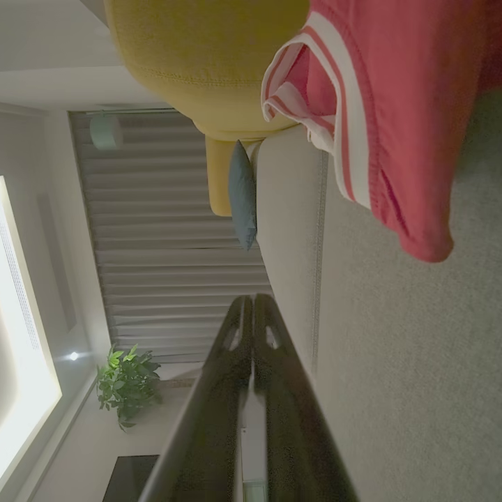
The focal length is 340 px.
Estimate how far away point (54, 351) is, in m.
3.623
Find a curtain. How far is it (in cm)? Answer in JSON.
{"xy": [166, 245], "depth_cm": 393.0}
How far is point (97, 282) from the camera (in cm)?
399.4
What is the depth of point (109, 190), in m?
3.704
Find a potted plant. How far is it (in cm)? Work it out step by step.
Pixel: (128, 383)
Opposite edges: (128, 351), (129, 427)
Span in pixels = √((129 − 128)² + (427 − 351)²) = 76 px
True span ≈ 76.9 cm
Depth = focal length × true span ÷ span in pixels = 340 × 76.9 ÷ 76 = 344.0 cm
